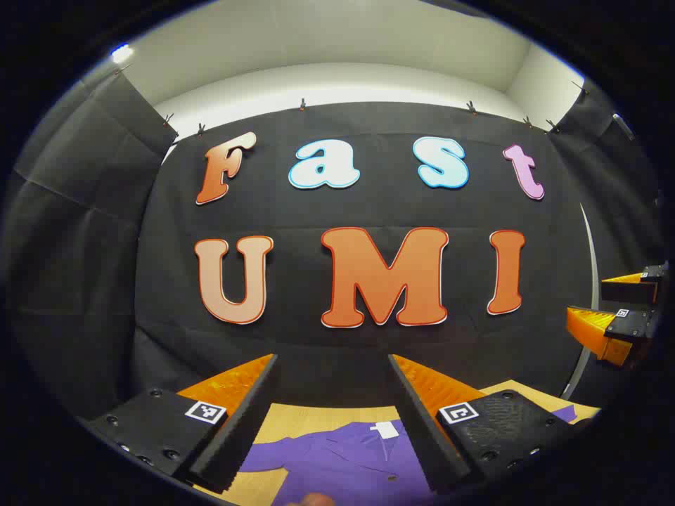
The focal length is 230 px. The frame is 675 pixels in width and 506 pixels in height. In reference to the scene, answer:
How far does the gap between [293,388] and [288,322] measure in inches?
11.37

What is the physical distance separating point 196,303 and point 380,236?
70.3cm

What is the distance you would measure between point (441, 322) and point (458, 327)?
0.258 feet

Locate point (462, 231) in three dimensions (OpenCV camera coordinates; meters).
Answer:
(0.400, -0.080, 0.641)

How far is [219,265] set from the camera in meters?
0.715

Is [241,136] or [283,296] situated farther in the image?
[241,136]

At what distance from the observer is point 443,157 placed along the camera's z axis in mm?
707

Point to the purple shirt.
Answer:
(345,459)

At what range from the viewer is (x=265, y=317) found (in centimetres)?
66.0

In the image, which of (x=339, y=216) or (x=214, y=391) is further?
(x=339, y=216)

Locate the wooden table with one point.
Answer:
[275,484]

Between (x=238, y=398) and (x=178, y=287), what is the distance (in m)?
0.848

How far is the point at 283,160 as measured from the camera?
797mm

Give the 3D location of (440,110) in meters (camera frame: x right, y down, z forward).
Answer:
(0.497, -0.774, 0.785)

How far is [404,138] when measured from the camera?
2.475 ft

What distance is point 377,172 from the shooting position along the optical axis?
0.723m

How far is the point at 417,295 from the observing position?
0.617 m

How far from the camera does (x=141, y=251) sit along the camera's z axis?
2.379 feet

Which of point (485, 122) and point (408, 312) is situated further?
point (485, 122)
